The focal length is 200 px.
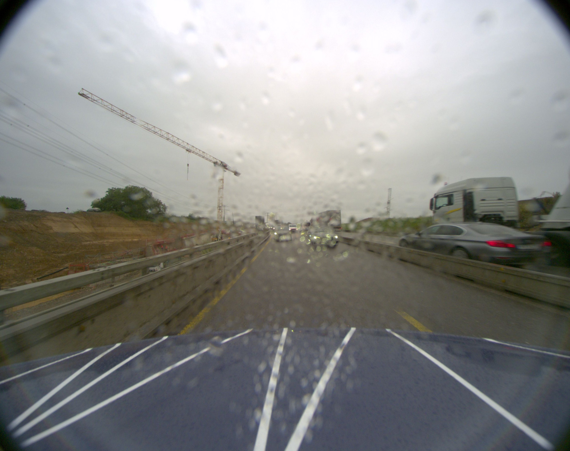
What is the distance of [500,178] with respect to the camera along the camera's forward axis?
26.0ft

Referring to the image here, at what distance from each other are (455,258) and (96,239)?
83.0 meters

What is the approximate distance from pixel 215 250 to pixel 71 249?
219 ft

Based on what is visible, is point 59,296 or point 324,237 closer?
point 59,296

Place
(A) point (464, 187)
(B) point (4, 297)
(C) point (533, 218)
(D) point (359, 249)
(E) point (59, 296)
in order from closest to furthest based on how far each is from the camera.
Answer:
(E) point (59, 296)
(C) point (533, 218)
(A) point (464, 187)
(D) point (359, 249)
(B) point (4, 297)

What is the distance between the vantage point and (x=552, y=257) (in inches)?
167

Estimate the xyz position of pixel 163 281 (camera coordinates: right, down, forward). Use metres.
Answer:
(-2.03, 0.90, 3.32)

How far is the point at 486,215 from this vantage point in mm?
8391

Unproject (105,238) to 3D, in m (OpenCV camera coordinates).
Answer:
(-59.62, 3.52, 66.20)

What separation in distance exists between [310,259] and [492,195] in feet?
26.0

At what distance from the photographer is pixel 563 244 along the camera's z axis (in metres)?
4.16

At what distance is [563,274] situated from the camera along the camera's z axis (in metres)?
4.02

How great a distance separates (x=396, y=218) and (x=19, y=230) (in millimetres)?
82854

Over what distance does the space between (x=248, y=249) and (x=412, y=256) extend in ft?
24.6

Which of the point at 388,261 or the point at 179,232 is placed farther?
the point at 179,232

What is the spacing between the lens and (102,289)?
9.68 ft

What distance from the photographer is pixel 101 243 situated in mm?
57166

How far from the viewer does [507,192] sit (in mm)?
7807

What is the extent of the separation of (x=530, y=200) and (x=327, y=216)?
28.5 metres

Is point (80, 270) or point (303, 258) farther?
point (80, 270)

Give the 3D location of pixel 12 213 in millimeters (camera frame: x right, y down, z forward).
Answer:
(-65716, -3357, 48093)

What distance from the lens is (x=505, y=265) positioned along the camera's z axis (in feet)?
16.6

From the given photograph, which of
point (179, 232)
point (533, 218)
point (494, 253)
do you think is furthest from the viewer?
point (179, 232)
